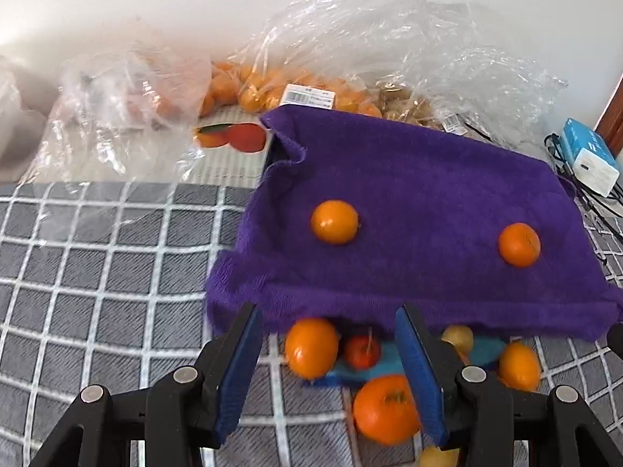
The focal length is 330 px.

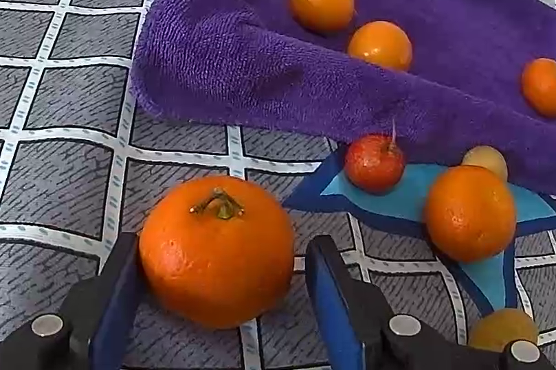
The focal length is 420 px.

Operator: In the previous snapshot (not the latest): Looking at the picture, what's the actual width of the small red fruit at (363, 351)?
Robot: Roughly 0.023 metres.
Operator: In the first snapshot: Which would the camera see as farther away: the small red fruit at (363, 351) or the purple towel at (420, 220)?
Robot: The purple towel.
